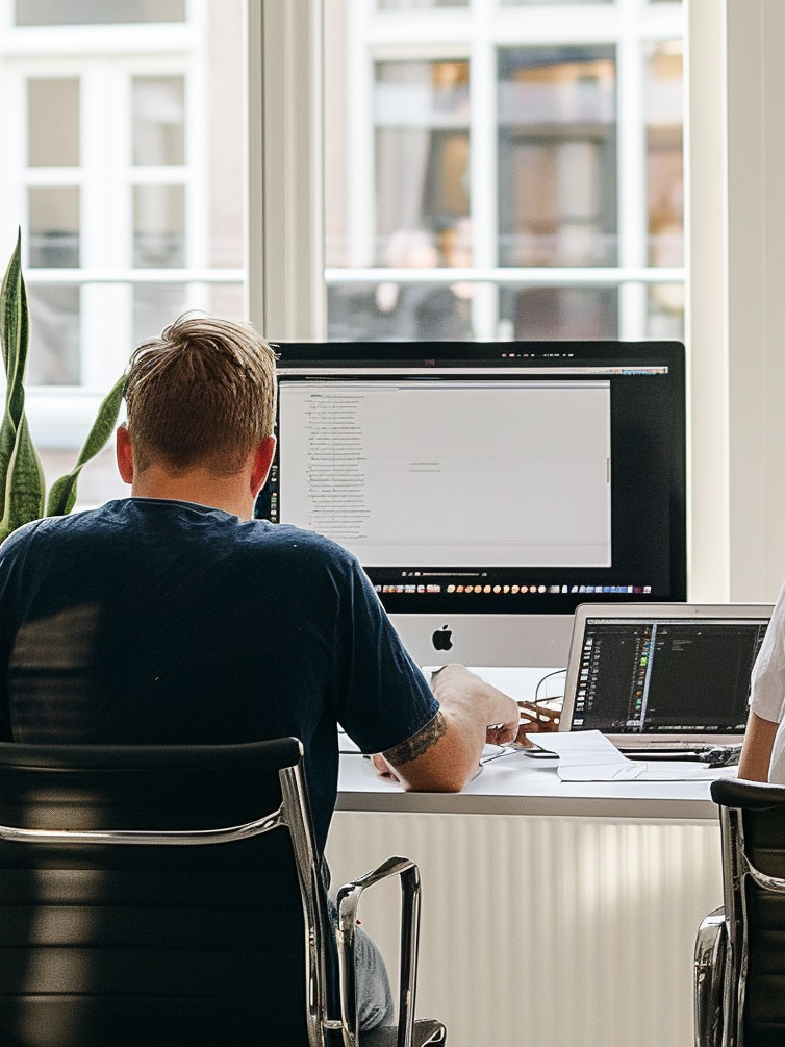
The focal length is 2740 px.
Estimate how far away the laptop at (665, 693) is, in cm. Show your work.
Edge pixels: (565, 680), (751, 680)
Physical span ~ 22.5 cm
Apparent span = 751 - 565 = 186 px
Depth = focal length * physical span / apparent span = 2740 * 22.5 / 186 = 331.5 cm
